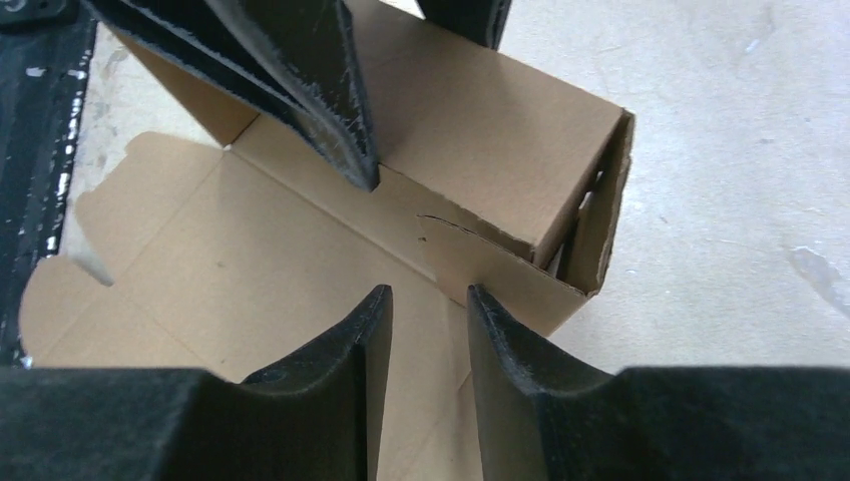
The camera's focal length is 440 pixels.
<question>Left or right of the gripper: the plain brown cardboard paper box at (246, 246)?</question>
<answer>Left</answer>
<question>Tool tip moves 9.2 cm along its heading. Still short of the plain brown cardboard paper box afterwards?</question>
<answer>No</answer>
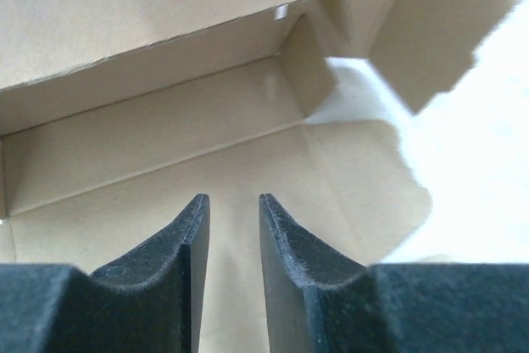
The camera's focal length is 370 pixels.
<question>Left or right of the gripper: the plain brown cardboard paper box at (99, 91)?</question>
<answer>Left</answer>
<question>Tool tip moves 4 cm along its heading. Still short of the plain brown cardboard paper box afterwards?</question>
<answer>Yes</answer>
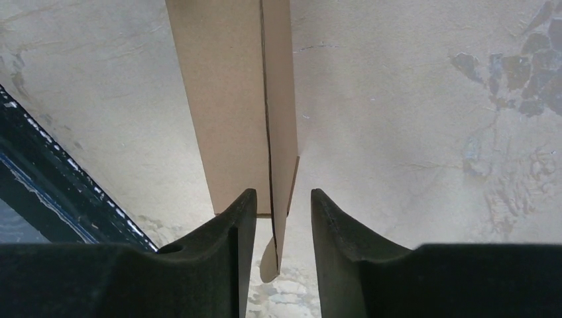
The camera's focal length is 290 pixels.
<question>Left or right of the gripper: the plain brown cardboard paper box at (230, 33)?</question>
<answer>Left</answer>
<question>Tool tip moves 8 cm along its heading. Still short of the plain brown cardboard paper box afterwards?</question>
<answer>No</answer>
